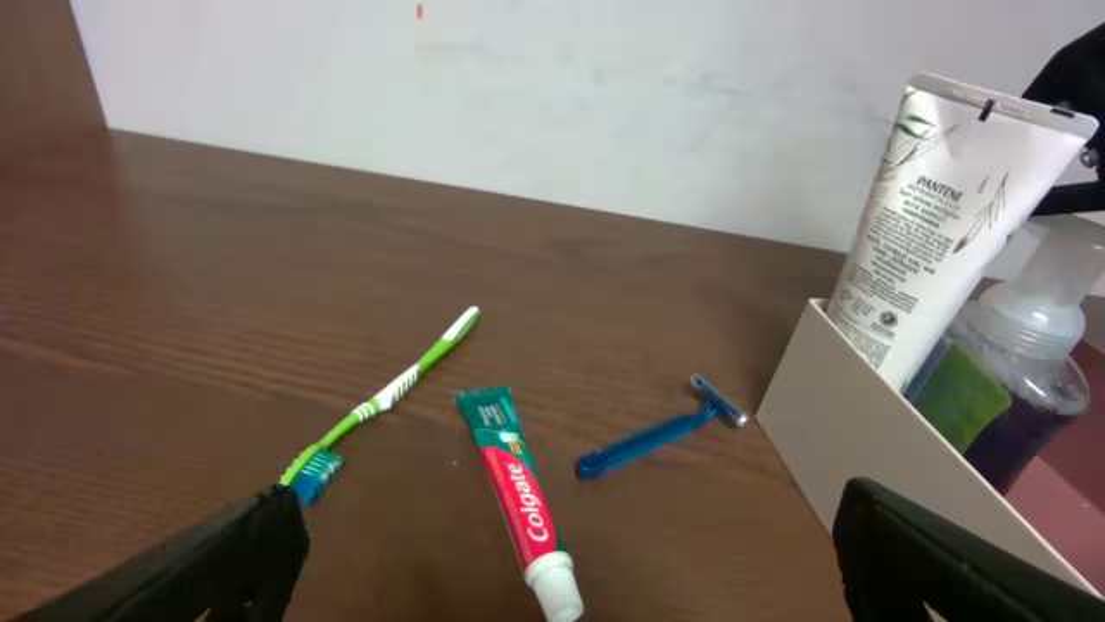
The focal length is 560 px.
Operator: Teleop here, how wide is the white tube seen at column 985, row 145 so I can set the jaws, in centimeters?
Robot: 6.2
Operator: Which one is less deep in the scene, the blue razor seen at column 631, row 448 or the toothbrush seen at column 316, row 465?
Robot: toothbrush
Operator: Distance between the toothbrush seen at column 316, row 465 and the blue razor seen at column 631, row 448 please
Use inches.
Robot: 6.6
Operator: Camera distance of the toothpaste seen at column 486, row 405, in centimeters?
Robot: 32.4
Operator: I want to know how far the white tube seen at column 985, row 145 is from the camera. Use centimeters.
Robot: 23.1
